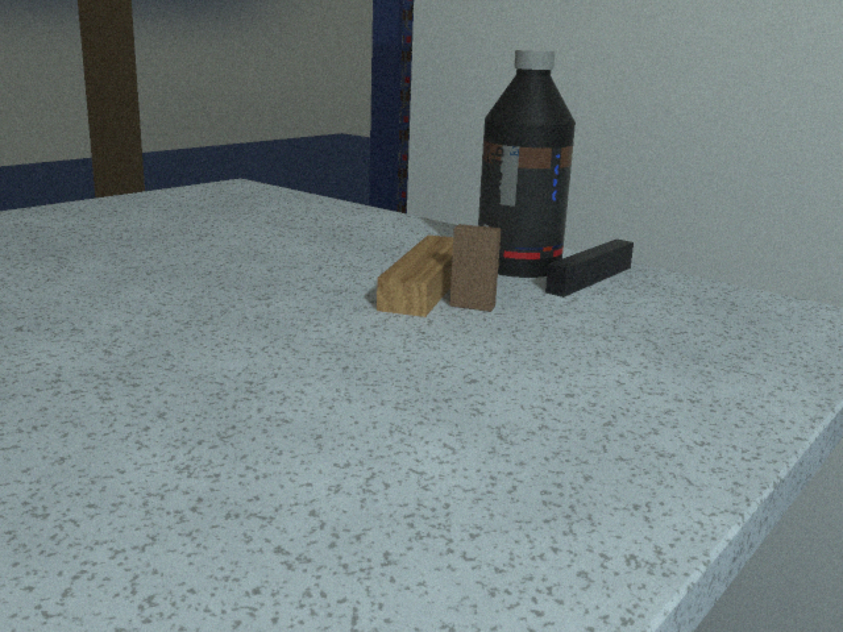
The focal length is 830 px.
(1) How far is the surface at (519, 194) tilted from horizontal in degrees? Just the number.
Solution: 90
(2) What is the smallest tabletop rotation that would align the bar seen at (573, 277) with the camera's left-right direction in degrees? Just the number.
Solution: 51
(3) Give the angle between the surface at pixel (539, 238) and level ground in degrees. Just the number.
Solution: 90
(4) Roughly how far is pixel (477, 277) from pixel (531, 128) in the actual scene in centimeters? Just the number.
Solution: 12.9
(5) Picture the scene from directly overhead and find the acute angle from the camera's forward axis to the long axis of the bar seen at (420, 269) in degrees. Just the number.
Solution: 15
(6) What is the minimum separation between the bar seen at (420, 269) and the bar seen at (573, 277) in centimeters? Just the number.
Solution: 6.8
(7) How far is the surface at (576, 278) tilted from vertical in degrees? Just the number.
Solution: 0
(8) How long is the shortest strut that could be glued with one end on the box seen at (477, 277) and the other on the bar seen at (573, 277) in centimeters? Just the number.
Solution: 5.5
